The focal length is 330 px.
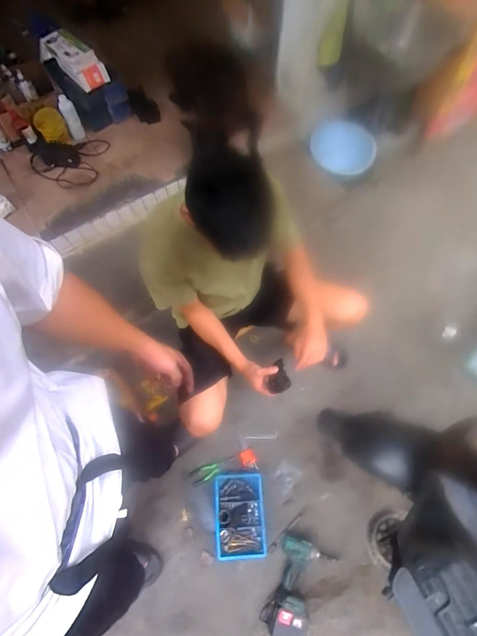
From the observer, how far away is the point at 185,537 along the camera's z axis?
1.18m

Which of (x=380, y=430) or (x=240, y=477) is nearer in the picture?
(x=380, y=430)

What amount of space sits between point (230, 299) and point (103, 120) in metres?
1.19

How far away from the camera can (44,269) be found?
414mm

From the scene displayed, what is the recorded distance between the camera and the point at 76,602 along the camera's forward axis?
401mm

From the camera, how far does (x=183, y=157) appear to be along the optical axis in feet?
5.36

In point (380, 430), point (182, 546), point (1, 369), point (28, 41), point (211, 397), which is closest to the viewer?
point (1, 369)

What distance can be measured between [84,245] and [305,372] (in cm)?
111.7

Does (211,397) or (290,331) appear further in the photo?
(290,331)

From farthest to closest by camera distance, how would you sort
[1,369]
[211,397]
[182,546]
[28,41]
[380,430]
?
[28,41]
[182,546]
[211,397]
[380,430]
[1,369]

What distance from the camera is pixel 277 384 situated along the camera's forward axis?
1016mm

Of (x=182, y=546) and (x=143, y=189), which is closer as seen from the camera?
(x=182, y=546)

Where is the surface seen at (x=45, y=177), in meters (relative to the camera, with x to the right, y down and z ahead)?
(-0.838, -0.608, 1.439)

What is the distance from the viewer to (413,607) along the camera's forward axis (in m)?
0.86

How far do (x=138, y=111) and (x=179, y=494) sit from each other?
1.75m

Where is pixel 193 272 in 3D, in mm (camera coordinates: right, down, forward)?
(-127, -130, 947)

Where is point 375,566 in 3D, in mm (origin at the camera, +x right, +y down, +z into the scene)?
(489, 886, 1184)

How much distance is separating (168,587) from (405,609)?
0.73 meters

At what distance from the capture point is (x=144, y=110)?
1.65 metres

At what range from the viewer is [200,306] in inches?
42.18

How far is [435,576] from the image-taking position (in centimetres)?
86.6

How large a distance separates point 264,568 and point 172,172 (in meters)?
1.65

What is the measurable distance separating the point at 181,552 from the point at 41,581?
1014 mm
